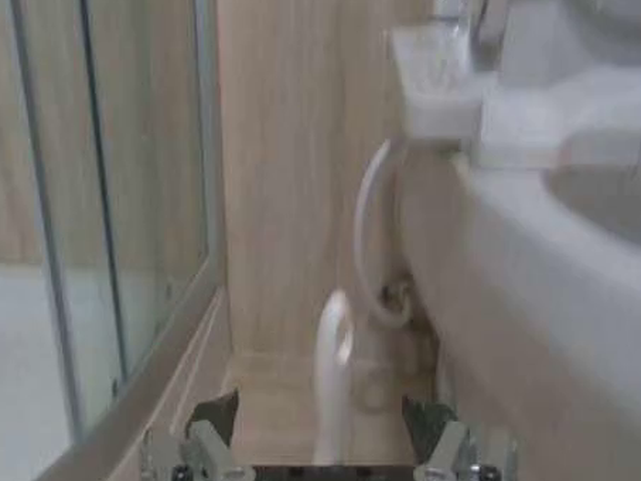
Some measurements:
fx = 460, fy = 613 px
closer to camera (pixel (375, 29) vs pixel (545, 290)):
pixel (545, 290)
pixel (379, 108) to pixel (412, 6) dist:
14 centimeters
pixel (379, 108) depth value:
85 centimeters
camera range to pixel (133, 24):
65 centimeters
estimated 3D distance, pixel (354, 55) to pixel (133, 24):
37 centimeters
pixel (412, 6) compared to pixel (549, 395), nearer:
pixel (549, 395)
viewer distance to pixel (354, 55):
84 centimeters
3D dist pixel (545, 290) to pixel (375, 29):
56 centimeters
